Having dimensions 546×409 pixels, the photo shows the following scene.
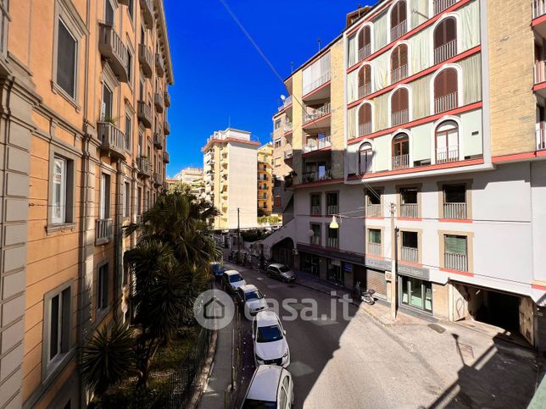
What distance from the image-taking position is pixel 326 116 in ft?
77.9

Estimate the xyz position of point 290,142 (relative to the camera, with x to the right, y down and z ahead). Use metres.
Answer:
(2.15, -7.67, 32.62)

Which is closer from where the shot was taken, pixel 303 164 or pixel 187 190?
pixel 187 190

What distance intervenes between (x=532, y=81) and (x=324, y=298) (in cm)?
1728

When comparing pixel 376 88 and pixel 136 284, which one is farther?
pixel 376 88

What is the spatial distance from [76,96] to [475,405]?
1636 cm

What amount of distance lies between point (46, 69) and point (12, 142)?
2.53m

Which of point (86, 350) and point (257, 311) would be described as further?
point (257, 311)

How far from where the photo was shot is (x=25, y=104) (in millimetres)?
5062

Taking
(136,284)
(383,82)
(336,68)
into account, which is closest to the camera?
(136,284)

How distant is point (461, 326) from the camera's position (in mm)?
14969

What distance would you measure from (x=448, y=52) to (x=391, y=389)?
17689 mm

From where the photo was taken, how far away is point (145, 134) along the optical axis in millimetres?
18438

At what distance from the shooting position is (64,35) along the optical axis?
717 centimetres

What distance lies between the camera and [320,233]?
25.4 m

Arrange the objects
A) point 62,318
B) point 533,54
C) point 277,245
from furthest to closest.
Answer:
1. point 277,245
2. point 533,54
3. point 62,318

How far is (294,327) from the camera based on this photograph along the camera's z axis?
14977 millimetres

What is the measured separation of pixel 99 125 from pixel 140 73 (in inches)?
395

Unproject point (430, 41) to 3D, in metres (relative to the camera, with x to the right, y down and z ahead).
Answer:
(9.70, -10.09, 16.23)

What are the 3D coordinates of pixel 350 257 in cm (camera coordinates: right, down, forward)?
(635, 430, 2155)

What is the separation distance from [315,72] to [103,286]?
81.0 feet

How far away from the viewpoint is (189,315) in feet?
29.7

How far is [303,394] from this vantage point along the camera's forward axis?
9.50 meters
